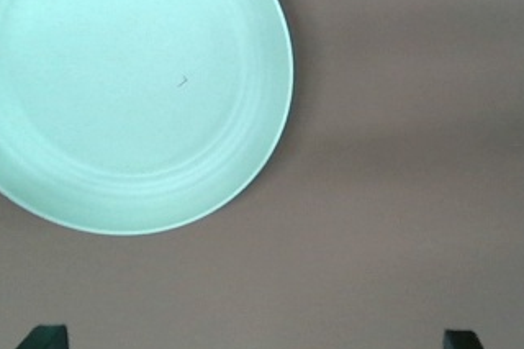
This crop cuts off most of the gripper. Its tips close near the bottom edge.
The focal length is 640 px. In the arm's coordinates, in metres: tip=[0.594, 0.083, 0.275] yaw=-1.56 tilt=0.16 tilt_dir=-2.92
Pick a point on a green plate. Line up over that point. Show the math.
Green plate: at (112, 53)
Where the gripper would land: (269, 96)
Error right in the picture ≈ -0.103 m
Error up in the picture ≈ 0.029 m
Picture right, in the arm's axes = (cos(yaw), sin(yaw)) = (cos(-1.56), sin(-1.56)) = (0.011, -1.000)
Picture up, in the arm's axes = (-sin(yaw), cos(yaw)) = (1.000, 0.011)
Move = error right × picture right + error up × picture up = -0.103 × (0.011, -1.000) + 0.029 × (1.000, 0.011) = (0.028, 0.103) m
New position = tip + move = (0.594, 0.083) + (0.028, 0.103) = (0.622, 0.186) m
Length of the move = √(0.028² + 0.103²) = 0.107 m
Lined up to begin with (within 0.02 m)? 0.107 ≥ 0.02, so no
